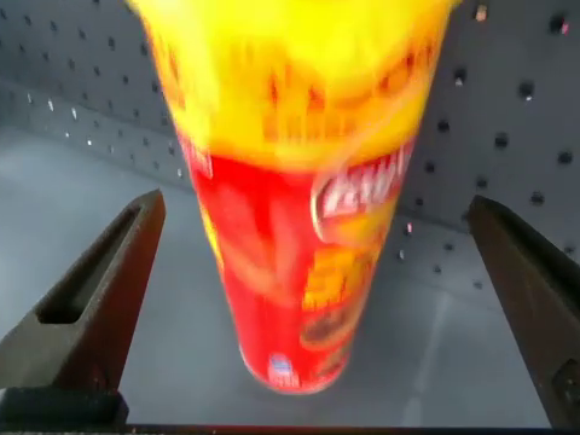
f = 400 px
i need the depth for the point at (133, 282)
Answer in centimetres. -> It's roughly 9.7 centimeters from the lens.
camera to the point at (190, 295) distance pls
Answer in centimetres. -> 27.8 centimeters from the camera.
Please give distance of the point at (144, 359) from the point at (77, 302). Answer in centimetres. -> Straight line: 18.8 centimeters.
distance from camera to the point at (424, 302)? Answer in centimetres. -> I'd say 26.4 centimeters.
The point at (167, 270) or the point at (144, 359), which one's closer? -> The point at (144, 359) is nearer.
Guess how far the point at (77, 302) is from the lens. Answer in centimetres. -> Around 8.2 centimeters.
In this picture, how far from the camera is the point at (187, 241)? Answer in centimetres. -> 31.0 centimeters.
